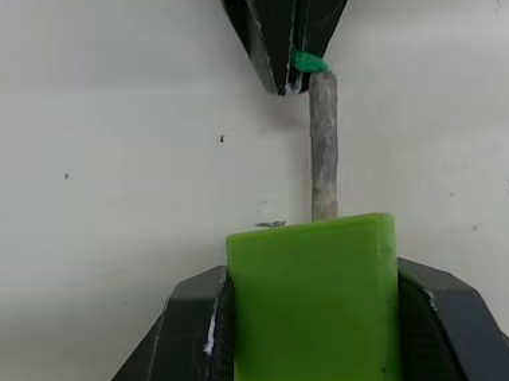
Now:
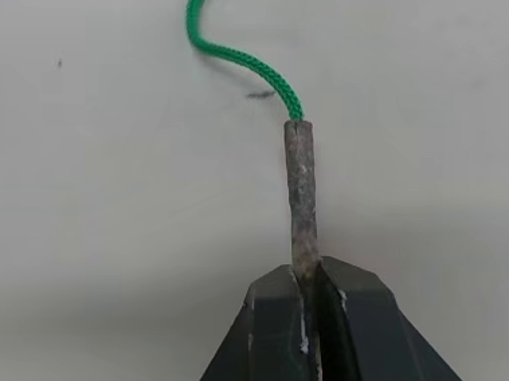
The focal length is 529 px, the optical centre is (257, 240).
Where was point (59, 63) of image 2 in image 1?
[66, 172]
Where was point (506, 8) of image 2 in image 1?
[502, 158]
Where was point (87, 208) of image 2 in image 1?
[85, 326]
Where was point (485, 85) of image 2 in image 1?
[479, 230]
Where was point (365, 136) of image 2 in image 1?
hidden
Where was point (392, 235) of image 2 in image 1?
hidden
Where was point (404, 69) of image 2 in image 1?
[407, 209]
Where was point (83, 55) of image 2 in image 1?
[92, 167]
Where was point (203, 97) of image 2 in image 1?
[211, 221]
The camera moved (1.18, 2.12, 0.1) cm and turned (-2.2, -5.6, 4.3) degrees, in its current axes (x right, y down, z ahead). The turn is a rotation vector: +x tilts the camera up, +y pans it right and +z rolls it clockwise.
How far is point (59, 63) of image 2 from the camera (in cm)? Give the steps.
Same point in image 1: (66, 172)
Lens distortion: small
With the camera's turn undone = (66, 172) rotated by (2.2, 5.6, -4.3) degrees = (117, 166)
Shift in y = 166 - 63 = 103 px
Pixels from centre = 166 - 240 = -74 px
Depth = (focal length * move down - pixels from centre * move ahead) / shift = (529 * 2.12 - (-74) * 0.1) / 103 = (1121.48 - (-7.4)) / 103 = 1128.88 / 103 = 11.0 cm
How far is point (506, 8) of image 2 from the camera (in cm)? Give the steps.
Same point in image 1: (502, 158)
Lens distortion: small
With the camera's turn undone = (502, 158) rotated by (2.2, 5.6, -4.3) degrees = (562, 111)
Shift in y = 111 - 8 = 103 px
Pixels from centre = 111 - 240 = -129 px
Depth = (focal length * move down - pixels from centre * move ahead) / shift = (529 * 2.12 - (-129) * 0.1) / 103 = (1121.48 - (-12.9)) / 103 = 1134.38 / 103 = 11.0 cm
